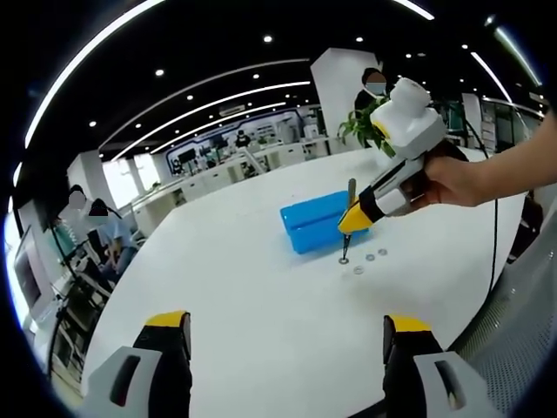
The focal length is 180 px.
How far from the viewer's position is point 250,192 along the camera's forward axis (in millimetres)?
827

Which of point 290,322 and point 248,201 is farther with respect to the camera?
point 248,201

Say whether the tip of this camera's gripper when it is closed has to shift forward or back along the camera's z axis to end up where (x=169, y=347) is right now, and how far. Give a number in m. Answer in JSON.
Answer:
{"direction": "back", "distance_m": 0.058}

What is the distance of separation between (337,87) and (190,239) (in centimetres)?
319.5

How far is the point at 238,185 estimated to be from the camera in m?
1.036

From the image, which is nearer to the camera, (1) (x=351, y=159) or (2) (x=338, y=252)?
(2) (x=338, y=252)

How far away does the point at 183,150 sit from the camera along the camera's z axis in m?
4.770

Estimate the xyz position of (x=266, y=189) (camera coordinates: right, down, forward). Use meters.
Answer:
(-0.097, -0.156, 0.791)

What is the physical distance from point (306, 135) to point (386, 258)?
10.815 feet

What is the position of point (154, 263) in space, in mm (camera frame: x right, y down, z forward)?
(-425, 121, 460)

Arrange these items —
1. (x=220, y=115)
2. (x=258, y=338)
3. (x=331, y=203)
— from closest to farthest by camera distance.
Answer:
(x=258, y=338), (x=331, y=203), (x=220, y=115)

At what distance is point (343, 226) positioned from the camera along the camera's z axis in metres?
0.226

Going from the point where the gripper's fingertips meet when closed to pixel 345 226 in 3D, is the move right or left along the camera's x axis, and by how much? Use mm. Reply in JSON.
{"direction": "right", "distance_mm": 67}

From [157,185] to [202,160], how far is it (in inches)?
60.07

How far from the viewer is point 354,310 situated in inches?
8.34

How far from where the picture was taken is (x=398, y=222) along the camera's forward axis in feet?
1.136

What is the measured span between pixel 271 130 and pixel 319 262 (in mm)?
5322

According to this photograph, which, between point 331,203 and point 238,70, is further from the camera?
point 238,70

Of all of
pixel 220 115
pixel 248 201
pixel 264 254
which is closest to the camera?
pixel 264 254

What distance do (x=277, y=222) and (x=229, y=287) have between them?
0.751 ft

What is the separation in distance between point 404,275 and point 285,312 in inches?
7.24

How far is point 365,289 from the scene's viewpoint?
0.235m

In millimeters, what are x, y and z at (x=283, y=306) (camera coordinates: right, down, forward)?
(-8, 118, 250)

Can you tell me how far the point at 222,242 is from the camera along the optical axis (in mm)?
466

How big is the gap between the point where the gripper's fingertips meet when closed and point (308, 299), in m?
0.145

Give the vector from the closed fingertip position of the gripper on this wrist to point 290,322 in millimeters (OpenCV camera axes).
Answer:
(-2, 72, 107)

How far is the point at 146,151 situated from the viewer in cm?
438.4
